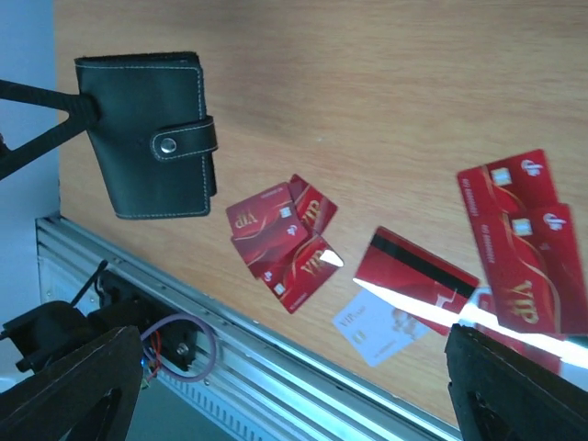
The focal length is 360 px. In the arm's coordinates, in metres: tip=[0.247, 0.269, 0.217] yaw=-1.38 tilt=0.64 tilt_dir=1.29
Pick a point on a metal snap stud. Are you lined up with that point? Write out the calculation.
Metal snap stud: pixel (168, 144)
Spot straight below the gripper: (451, 223)
Gap right in the picture ≈ -0.158 m
Gap up in the picture ≈ 0.056 m
Picture right, in the arm's axes = (cos(yaw), sin(yaw)) = (cos(-1.38), sin(-1.38)) = (0.190, -0.982)
Picture up, in the arm's axes = (-sin(yaw), cos(yaw)) = (0.982, 0.190)
Move = gap right * picture right + gap up * picture up = -0.158 * (0.190, -0.982) + 0.056 * (0.982, 0.190) = (0.025, 0.166) m
New position = tip + move = (0.247, 0.269) + (0.025, 0.166) = (0.272, 0.435) m
Length of the move = sqrt(0.025^2 + 0.166^2) = 0.168 m
Lined up (within 0.02 m)? 0.168 >= 0.02, so no
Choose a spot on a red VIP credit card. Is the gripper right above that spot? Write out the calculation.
Red VIP credit card: pixel (315, 210)
Spot straight below the gripper: (451, 223)
Gap right in the picture ≈ -0.113 m
Gap up in the picture ≈ -0.001 m
Picture right, in the arm's axes = (cos(yaw), sin(yaw)) = (cos(-1.38), sin(-1.38)) = (0.190, -0.982)
Picture up, in the arm's axes = (-sin(yaw), cos(yaw)) = (0.982, 0.190)
Move = gap right * picture right + gap up * picture up = -0.113 * (0.190, -0.982) + (-0.001) * (0.982, 0.190) = (-0.022, 0.111) m
New position = tip + move = (0.247, 0.269) + (-0.022, 0.111) = (0.225, 0.380) m
Length of the move = sqrt((-0.022)^2 + 0.111^2) = 0.113 m
Lined up (within 0.02 m)? 0.113 >= 0.02, so no
